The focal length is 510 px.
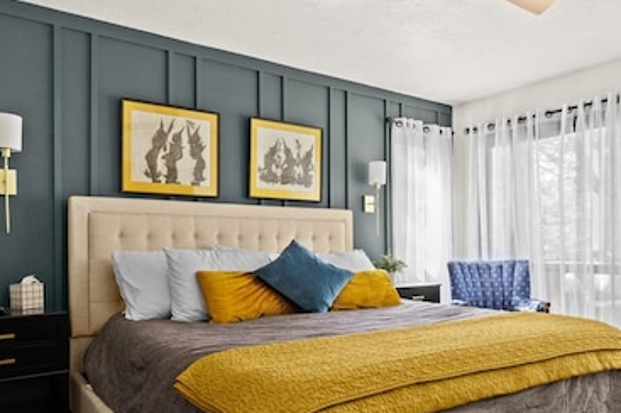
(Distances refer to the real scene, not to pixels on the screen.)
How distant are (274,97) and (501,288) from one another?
2535 millimetres

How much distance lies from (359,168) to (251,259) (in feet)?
6.04

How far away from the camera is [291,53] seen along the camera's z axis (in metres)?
4.08

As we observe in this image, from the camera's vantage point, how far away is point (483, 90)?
200 inches

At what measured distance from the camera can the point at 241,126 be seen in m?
4.09

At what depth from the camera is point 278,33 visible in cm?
369

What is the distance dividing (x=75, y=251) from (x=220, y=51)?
6.03 feet

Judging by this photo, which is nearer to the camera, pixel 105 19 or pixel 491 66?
pixel 105 19

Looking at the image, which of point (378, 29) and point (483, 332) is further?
point (378, 29)

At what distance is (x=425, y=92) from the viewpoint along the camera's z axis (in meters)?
5.13

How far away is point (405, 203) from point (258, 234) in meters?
1.78

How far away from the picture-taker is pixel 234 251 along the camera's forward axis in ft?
11.1

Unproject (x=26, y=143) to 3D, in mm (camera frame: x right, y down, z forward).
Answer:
(-1747, -381, 3187)

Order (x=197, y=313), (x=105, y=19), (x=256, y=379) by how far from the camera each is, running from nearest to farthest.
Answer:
(x=256, y=379) → (x=197, y=313) → (x=105, y=19)

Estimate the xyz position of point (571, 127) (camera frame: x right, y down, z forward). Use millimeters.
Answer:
(2231, -659, 4516)

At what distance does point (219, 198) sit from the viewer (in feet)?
12.9

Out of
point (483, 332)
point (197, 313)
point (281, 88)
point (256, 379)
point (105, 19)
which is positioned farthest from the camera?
point (281, 88)

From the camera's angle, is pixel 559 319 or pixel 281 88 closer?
pixel 559 319

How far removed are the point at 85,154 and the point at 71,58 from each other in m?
0.62

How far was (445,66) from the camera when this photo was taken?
4412 mm

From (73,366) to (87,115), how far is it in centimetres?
161

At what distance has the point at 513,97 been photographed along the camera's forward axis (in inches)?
200

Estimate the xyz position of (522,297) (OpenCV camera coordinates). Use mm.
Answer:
(1805, 782, 4369)
